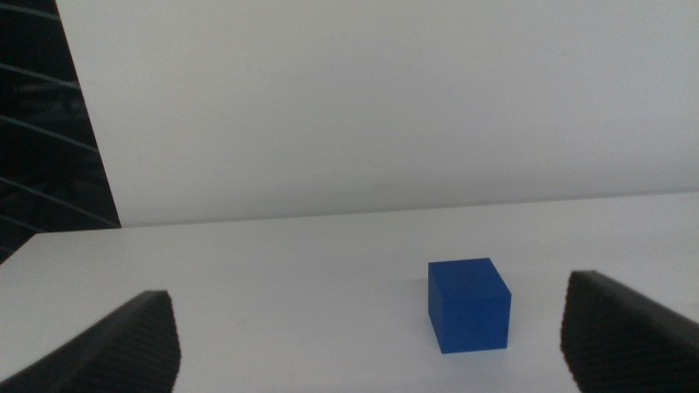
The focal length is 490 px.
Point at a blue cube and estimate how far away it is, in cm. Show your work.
Pixel: (470, 306)
Opposite edges: (466, 260), (473, 350)
Apparent span = sqrt((473 - 466)^2 + (350 - 260)^2) = 90 px
Real span: about 6.8 cm
Depth = focal length * real span / apparent span = 490 * 6.8 / 90 = 37.0 cm
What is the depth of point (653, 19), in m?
0.559
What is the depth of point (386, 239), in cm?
53.6
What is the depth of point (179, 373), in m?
0.374
